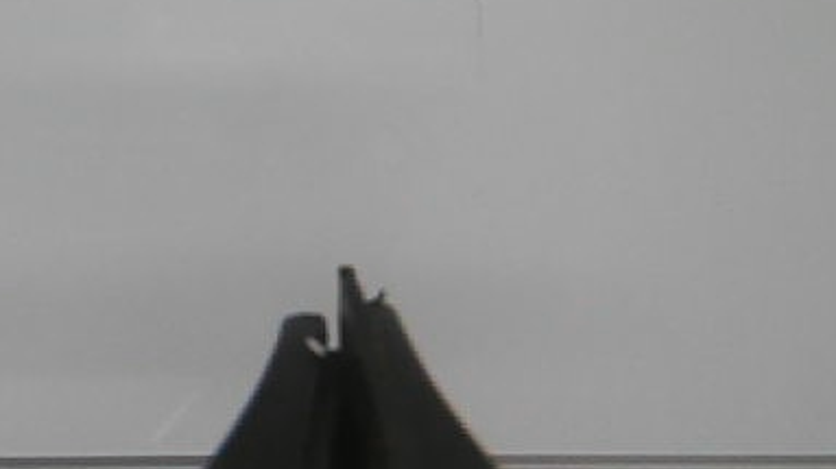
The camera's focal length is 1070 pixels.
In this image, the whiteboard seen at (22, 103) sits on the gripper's left.
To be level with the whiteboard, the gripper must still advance 8.7 inches.
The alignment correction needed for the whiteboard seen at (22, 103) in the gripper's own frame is 4.0 inches to the left and 2.0 inches down.
